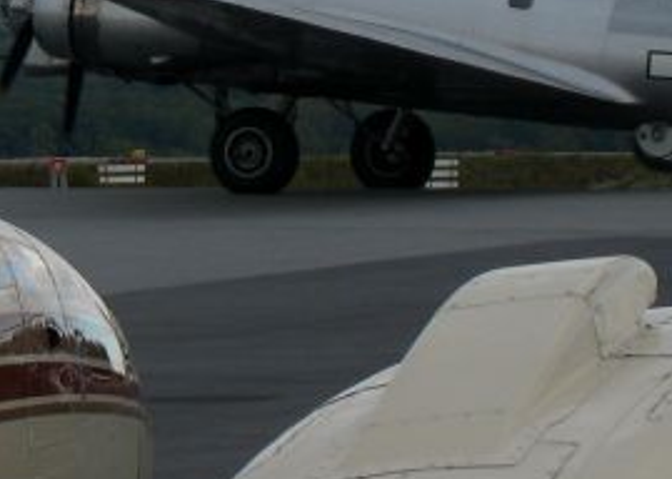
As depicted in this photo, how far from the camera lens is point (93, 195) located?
57755mm

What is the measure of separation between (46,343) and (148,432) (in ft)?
3.41

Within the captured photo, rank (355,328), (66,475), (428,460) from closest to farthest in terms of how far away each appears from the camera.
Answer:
(428,460) < (66,475) < (355,328)

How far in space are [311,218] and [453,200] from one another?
5.45 meters

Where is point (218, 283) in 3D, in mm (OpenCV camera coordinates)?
(-960, 358, 33729)

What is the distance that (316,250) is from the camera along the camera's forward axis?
128 feet

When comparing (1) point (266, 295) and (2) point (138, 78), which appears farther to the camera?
(2) point (138, 78)

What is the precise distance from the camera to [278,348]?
25.6 meters

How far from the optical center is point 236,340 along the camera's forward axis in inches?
1040

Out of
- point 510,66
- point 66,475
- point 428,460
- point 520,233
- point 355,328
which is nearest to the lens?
point 428,460

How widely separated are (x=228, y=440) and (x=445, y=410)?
1366cm

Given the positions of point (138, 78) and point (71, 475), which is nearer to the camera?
point (71, 475)

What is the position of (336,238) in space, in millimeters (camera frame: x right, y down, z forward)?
(0, -13, 41736)

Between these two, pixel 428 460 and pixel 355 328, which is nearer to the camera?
pixel 428 460

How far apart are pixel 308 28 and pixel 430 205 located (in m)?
4.65

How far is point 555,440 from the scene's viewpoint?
5.03 meters

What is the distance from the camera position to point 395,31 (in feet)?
180

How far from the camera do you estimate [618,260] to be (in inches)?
233

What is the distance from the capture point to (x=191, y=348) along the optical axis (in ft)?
84.5

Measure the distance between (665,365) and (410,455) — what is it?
790mm

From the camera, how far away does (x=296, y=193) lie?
57.2 metres

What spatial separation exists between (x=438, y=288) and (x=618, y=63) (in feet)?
70.8

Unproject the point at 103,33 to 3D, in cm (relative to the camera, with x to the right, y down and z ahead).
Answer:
(-318, -282, 5635)
